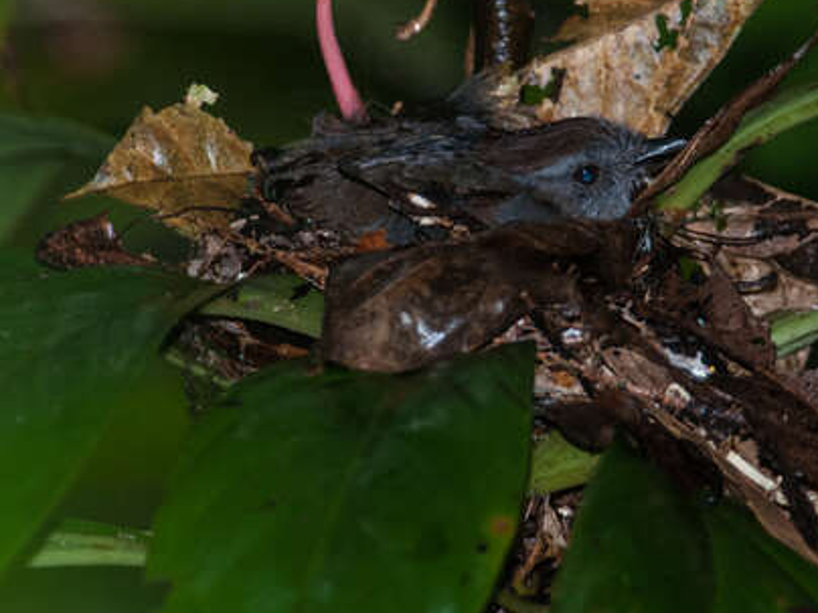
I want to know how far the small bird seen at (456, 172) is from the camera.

33.1 cm

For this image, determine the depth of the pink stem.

32.7 cm

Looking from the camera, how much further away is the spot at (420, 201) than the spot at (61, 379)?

7.7 cm

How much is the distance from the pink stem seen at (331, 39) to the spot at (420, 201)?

4.2 cm

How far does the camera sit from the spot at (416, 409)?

23.7 cm

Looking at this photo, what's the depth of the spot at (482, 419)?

23.4 cm

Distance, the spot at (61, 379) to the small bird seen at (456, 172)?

11.3 cm

